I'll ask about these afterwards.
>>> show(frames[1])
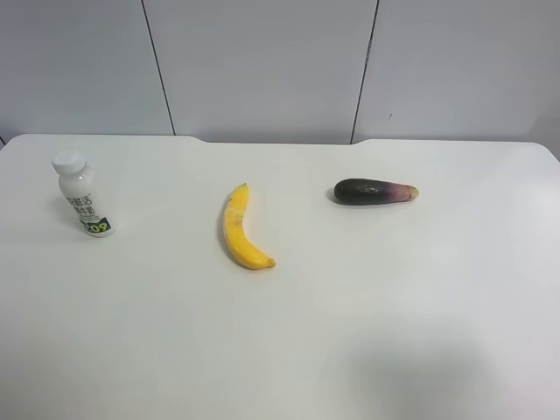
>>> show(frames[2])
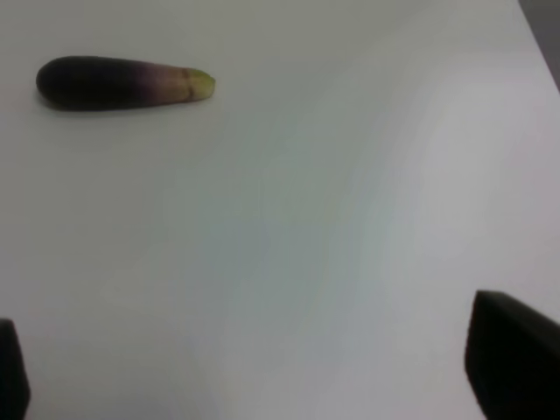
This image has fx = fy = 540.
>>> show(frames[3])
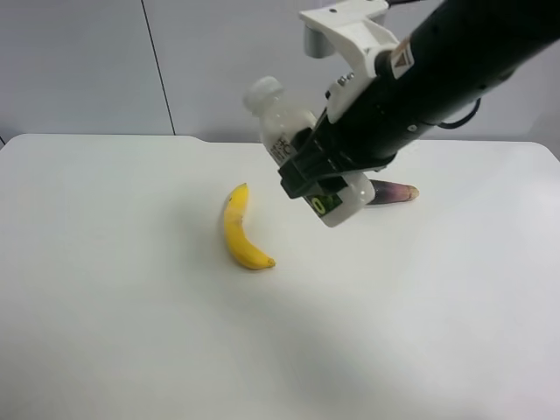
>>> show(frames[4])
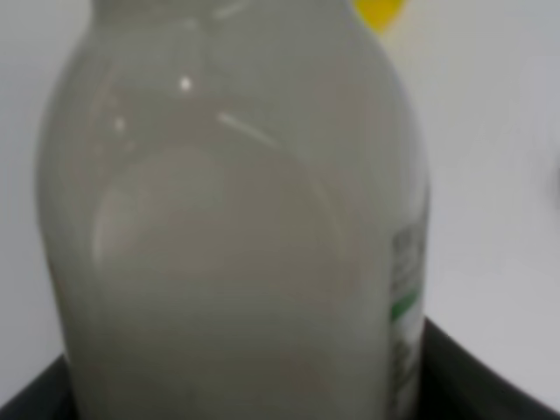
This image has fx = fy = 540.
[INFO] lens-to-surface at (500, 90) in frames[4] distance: 35.9 cm
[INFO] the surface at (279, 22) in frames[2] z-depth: 58.1 cm
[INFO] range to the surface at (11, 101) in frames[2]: 49.8 cm
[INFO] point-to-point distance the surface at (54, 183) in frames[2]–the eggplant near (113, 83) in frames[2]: 10.1 cm
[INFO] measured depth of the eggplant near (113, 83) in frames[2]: 47.1 cm
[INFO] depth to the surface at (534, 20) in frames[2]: 65.8 cm
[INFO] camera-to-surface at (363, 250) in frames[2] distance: 42.7 cm
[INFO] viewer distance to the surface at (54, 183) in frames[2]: 44.9 cm
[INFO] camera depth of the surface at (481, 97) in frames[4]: 35.8 cm
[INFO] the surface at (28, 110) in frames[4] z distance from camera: 34.5 cm
